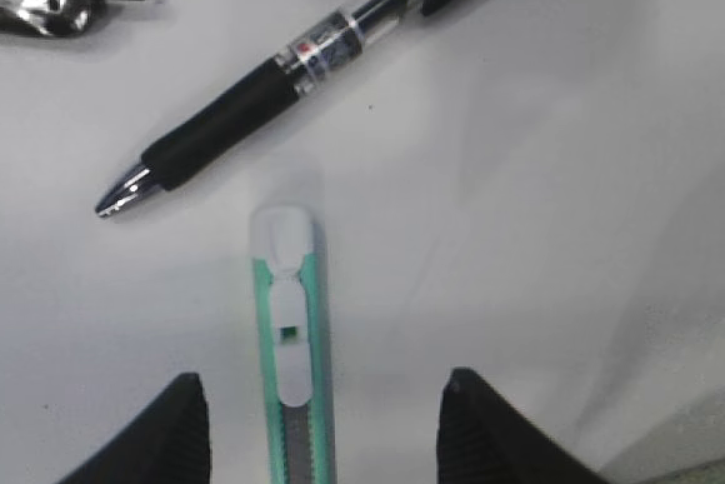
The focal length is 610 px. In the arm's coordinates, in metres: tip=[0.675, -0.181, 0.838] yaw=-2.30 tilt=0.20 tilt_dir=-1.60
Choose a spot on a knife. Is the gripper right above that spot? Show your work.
Knife: at (299, 459)
Going straight down, the gripper lands at: (300, 325)
Error right in the image: about -0.001 m
Error up in the image: about -0.038 m
Image right, in the arm's axes = (cos(yaw), sin(yaw)) = (cos(-2.30), sin(-2.30)) = (-0.666, -0.746)
Image up, in the arm's axes = (-sin(yaw), cos(yaw)) = (0.746, -0.666)
Move = error right * image right + error up * image up = -0.001 * (-0.666, -0.746) + (-0.038) * (0.746, -0.666) = (-0.028, 0.026) m
Target = tip + move = (0.675, -0.181) + (-0.028, 0.026) = (0.647, -0.155) m
Length of the move = sqrt((-0.028)^2 + 0.026^2) = 0.038 m
Lined up (within 0.02 m)? 0.038 >= 0.02, so no
